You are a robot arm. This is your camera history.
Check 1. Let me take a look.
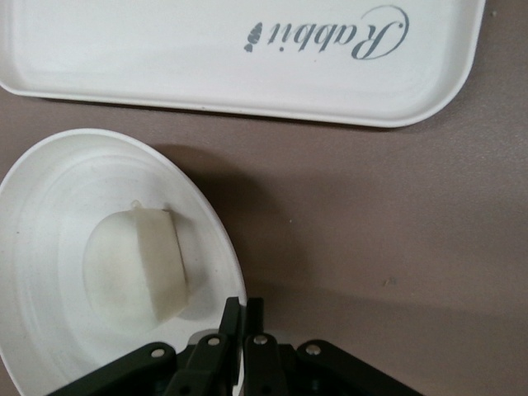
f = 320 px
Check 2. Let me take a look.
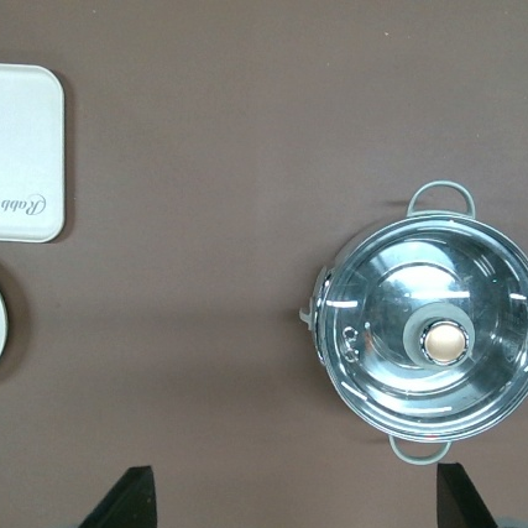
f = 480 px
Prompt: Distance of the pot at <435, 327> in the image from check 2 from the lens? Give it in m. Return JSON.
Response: {"estimate_m": 0.450}

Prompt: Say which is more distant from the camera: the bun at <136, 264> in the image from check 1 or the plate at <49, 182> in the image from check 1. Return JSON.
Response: {"estimate": "plate"}

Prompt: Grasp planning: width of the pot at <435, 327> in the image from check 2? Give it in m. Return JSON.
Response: {"estimate_m": 0.238}

